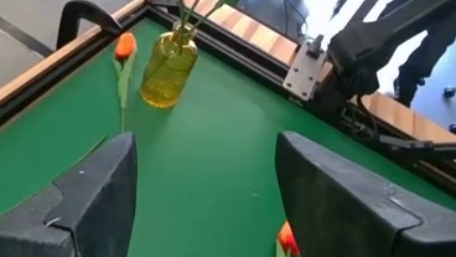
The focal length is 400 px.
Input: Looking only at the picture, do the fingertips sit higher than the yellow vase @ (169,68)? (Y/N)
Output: N.
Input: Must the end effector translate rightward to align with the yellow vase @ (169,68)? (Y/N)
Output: N.
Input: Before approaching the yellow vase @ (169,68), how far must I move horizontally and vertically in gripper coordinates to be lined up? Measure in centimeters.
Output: Left by 1.3 cm / down by 11.7 cm.
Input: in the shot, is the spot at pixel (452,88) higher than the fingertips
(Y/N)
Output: Y.
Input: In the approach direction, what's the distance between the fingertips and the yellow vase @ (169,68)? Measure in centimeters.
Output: 43.3 cm.
